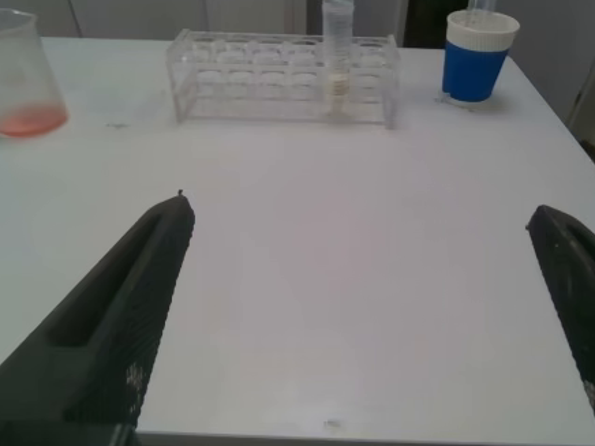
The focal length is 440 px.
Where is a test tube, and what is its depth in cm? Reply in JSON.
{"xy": [335, 62], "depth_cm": 45.3}
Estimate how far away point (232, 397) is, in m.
0.252
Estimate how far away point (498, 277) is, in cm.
32.3
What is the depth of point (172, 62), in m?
0.445
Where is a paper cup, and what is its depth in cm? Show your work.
Pixel: (481, 41)
Edge pixels: (476, 101), (484, 14)
Apparent span = sqrt((484 - 476)**2 + (101 - 14)**2) = 87 px
Real span ~ 9.5 cm
Depth = focal length * real span / apparent span = 440 * 9.5 / 87 = 48.0 cm
